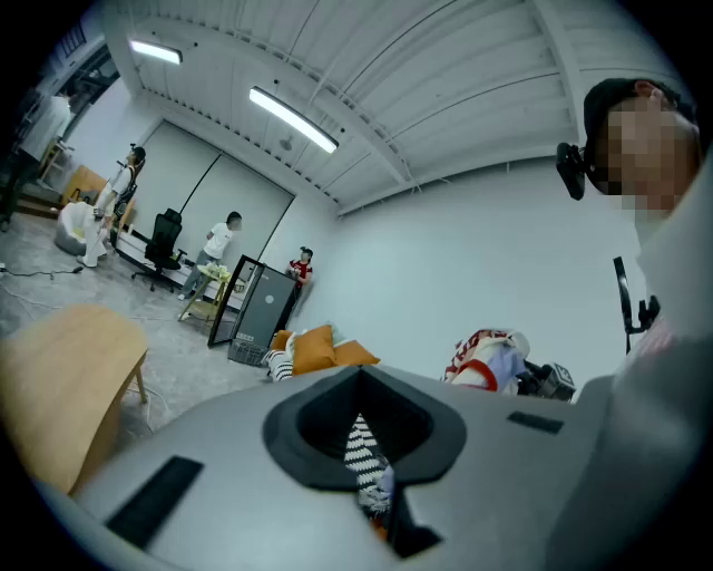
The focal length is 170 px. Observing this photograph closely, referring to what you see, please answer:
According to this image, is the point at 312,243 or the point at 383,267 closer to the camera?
the point at 383,267

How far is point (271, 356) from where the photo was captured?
1222 millimetres

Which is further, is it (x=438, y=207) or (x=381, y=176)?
(x=381, y=176)

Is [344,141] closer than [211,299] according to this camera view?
Yes

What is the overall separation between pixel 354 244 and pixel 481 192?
65.40 inches

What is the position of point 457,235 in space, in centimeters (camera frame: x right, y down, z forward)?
(80.9, -38.6, 119.4)

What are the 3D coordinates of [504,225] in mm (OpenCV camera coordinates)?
(1043, -411, 919)

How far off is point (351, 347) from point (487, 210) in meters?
1.545

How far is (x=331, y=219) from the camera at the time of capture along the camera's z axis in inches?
123.44

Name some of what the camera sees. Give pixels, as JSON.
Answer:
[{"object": "cloth", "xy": [485, 357]}]

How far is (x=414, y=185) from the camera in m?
1.679

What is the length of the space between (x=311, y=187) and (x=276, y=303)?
2.327 m

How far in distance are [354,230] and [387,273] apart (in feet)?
4.054

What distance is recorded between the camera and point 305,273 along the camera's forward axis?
270.0cm

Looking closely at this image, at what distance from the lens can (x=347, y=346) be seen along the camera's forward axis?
4.341 ft

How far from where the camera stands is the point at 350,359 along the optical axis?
44.38 inches

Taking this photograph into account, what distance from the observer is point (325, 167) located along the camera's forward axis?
219.8 centimetres

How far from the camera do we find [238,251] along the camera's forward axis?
243.1cm
